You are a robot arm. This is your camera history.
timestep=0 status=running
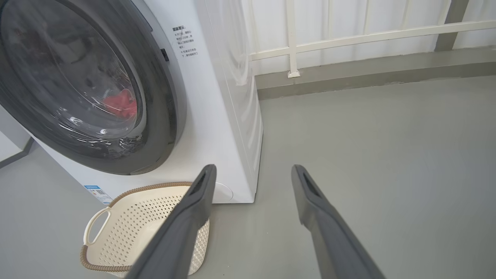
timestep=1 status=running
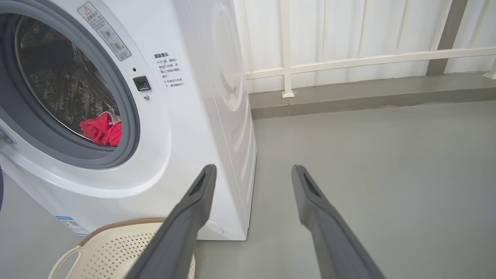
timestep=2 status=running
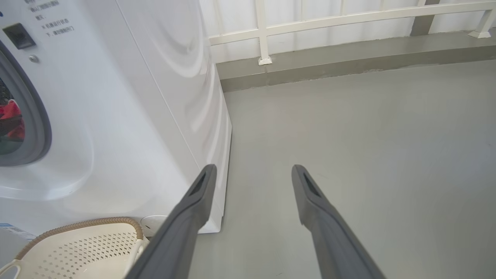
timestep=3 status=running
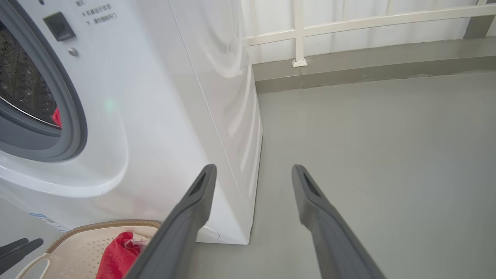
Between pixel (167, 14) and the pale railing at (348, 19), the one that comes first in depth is pixel (167, 14).
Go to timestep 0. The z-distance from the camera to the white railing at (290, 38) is 0.986 m.
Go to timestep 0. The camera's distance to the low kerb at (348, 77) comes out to 0.950 m.
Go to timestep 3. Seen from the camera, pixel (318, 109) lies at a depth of 0.727 m.
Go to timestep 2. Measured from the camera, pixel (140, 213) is 0.358 m away.
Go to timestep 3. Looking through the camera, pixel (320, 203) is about 0.075 m away.
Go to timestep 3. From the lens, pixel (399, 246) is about 0.351 m away.
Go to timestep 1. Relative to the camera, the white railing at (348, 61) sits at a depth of 0.977 m.
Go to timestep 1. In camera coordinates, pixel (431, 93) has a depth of 0.862 m.
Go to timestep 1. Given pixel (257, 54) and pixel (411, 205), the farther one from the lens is pixel (257, 54).
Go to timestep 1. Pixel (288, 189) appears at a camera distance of 0.623 m.
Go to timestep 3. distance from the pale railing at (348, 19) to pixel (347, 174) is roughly 0.731 m
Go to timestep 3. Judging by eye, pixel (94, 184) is 0.325 m from the camera.
